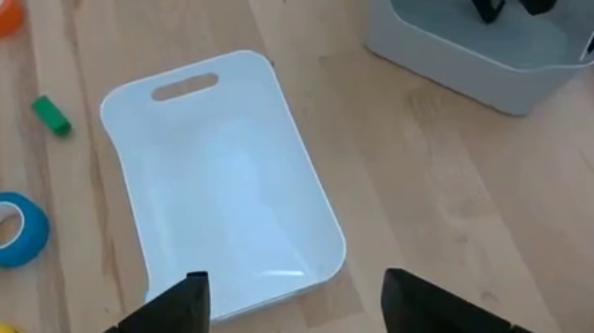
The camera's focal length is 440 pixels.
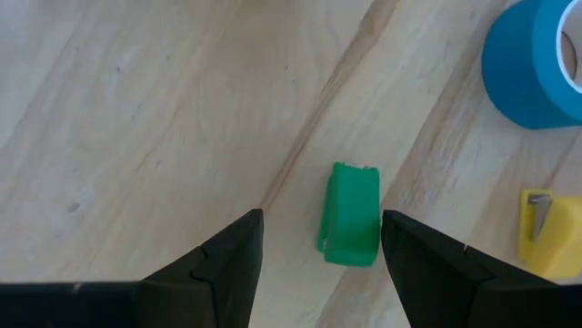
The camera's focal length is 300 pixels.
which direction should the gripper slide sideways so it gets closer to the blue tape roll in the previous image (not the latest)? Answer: left
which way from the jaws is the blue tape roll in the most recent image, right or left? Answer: right
